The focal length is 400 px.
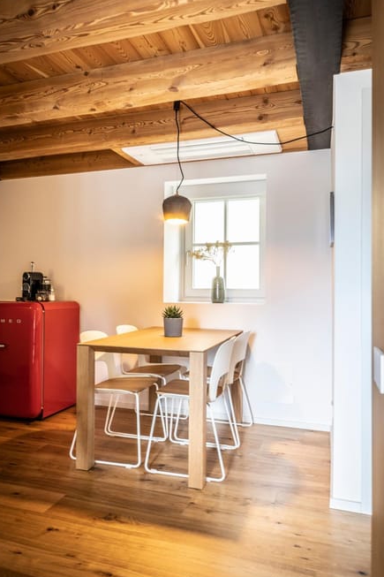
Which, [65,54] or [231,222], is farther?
[231,222]

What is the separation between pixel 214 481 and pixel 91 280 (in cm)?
230

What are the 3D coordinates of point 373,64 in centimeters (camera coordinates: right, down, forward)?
(48, -59, 104)

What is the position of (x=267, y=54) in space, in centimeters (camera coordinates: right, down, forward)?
(43, -134, 226)

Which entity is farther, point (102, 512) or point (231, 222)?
point (231, 222)

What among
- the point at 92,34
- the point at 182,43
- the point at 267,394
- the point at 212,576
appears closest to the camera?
the point at 212,576

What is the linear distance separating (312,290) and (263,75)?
1.72 m

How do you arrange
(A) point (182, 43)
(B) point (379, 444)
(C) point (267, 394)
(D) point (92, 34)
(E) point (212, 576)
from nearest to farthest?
(B) point (379, 444), (E) point (212, 576), (D) point (92, 34), (A) point (182, 43), (C) point (267, 394)

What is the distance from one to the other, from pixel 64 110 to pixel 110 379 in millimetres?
1958

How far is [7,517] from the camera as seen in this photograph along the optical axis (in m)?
1.97

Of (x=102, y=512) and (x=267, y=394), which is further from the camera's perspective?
(x=267, y=394)

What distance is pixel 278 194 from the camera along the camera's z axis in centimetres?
342

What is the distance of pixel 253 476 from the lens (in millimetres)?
2435

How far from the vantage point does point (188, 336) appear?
3056 millimetres

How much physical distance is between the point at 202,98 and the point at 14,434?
298cm

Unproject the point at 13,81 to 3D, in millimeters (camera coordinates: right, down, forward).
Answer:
(-1294, -1499, 2846)

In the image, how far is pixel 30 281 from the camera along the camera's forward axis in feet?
12.5

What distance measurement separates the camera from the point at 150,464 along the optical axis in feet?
8.55

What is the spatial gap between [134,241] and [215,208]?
84 centimetres

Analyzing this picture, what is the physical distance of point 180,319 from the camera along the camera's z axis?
303cm

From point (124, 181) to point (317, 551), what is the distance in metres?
3.25

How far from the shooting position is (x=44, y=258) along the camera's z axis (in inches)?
162

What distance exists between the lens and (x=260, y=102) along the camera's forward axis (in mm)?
2918
